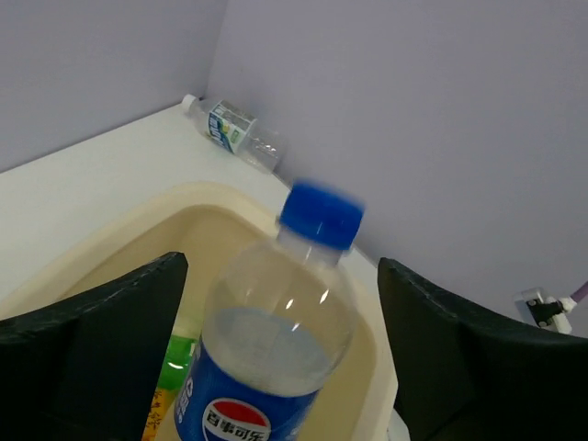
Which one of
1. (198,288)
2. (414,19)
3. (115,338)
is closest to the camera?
(115,338)

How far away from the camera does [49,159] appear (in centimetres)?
50.6

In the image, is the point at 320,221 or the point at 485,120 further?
the point at 485,120

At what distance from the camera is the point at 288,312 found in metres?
0.15

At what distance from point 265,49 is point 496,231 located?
46.7 cm

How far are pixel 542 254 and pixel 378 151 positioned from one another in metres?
0.28

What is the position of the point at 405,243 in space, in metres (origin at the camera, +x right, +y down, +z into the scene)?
(0.198, 0.036, 0.641)

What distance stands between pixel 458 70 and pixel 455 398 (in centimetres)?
47.8

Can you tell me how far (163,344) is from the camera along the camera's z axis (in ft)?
0.42

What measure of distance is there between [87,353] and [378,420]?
0.19m

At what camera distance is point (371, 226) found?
0.66 m

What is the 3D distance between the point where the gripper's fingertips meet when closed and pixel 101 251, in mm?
117

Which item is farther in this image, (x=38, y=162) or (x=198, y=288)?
(x=38, y=162)

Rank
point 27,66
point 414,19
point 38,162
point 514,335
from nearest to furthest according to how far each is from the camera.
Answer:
1. point 514,335
2. point 27,66
3. point 414,19
4. point 38,162

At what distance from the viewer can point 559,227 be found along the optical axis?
48.7 centimetres

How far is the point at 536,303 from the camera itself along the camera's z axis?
1.015 feet

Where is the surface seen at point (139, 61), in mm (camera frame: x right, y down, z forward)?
(-227, -239, 526)

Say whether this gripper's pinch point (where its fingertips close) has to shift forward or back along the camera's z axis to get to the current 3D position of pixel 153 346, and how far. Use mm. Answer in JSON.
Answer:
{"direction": "back", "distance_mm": 29}

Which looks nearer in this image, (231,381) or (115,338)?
(115,338)

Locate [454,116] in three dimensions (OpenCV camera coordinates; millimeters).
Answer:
(218, -146, 487)

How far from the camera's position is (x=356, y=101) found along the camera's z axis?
55.5 cm

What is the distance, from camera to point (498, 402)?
2.47 inches

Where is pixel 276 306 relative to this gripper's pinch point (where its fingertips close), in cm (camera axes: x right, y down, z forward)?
(-0.1, 1.7, -0.2)

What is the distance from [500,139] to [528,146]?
3.4 centimetres

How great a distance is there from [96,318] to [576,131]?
52.6 centimetres

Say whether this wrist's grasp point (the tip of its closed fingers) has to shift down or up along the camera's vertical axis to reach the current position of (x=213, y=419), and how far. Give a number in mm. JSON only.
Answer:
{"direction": "down", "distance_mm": 67}

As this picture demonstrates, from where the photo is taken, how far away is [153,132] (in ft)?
2.00
